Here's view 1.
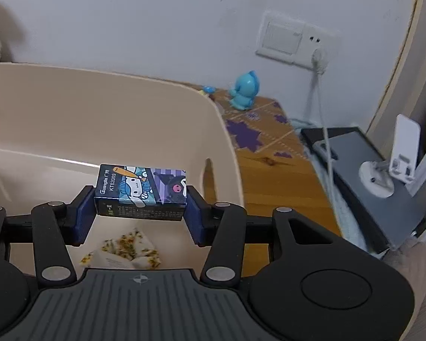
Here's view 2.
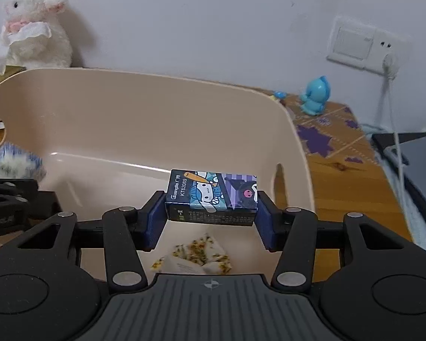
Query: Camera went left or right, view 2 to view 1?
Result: right
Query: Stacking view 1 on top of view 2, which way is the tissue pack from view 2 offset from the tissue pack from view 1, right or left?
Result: right
